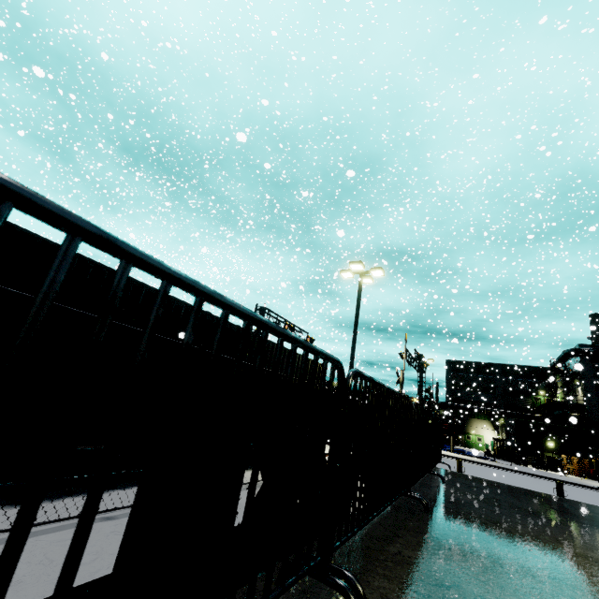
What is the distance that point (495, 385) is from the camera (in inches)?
2090

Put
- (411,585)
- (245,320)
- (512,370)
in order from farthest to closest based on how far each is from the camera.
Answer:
(512,370)
(411,585)
(245,320)

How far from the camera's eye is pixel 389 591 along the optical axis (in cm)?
140

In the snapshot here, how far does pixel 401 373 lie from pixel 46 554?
670 inches

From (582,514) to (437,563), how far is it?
3973 millimetres

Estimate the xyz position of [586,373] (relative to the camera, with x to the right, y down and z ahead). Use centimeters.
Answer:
(3439, 892, 3591)

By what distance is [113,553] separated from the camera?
407 cm

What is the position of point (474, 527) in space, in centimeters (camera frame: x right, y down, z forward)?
(153, 199, 261)

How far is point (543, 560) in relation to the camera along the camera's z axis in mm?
2137

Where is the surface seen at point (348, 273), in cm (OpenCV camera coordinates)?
(285, -149, 1736)

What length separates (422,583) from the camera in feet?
5.00

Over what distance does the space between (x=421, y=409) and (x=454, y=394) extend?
6063 cm

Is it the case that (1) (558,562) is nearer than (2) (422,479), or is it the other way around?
(1) (558,562)

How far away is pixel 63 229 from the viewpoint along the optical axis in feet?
1.60

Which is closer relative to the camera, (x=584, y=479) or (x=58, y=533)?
(x=58, y=533)

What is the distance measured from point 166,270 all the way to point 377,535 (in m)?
2.32

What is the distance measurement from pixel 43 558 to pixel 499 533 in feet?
17.0

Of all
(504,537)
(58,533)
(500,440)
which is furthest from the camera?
(500,440)

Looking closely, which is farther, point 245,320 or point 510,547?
point 510,547

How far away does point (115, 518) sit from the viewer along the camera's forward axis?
5086mm

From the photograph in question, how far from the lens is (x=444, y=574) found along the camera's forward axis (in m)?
1.67

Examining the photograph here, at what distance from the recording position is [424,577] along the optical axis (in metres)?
1.58

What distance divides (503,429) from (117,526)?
52467mm
